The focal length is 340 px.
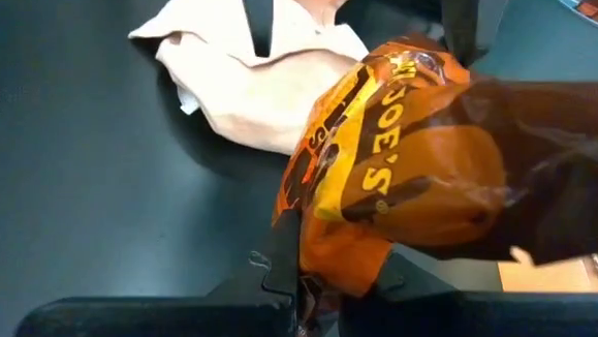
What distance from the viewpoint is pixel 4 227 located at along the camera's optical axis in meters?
0.18

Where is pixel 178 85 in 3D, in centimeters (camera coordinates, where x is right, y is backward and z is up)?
(-9.2, -25.1, 6.3)

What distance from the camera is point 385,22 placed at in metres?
0.42

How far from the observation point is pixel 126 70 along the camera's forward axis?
257 millimetres

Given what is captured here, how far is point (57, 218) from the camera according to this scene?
0.618ft

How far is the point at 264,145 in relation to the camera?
24.8cm

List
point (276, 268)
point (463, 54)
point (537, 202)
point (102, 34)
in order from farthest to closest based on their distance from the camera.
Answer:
point (102, 34)
point (463, 54)
point (276, 268)
point (537, 202)

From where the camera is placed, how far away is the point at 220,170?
24.0 centimetres

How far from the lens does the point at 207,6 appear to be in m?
0.27

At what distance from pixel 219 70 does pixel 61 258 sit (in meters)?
0.16

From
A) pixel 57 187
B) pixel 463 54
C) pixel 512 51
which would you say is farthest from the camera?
pixel 512 51

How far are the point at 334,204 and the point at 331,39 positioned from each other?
202mm

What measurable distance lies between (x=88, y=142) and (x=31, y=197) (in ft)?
0.16

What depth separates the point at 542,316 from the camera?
1.40 inches

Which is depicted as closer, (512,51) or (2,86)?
(2,86)

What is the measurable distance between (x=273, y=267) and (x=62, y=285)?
0.17 meters

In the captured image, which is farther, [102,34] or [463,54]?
[102,34]

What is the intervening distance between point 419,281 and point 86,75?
271 mm

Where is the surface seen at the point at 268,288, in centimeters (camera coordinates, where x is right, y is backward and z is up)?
(-0.6, -6.0, -2.2)

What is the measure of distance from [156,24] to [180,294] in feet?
0.73

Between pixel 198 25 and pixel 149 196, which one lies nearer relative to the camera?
pixel 149 196

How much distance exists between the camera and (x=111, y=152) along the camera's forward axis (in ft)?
0.72

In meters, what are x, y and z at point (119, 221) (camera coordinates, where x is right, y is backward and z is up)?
(-0.110, -0.199, -0.032)
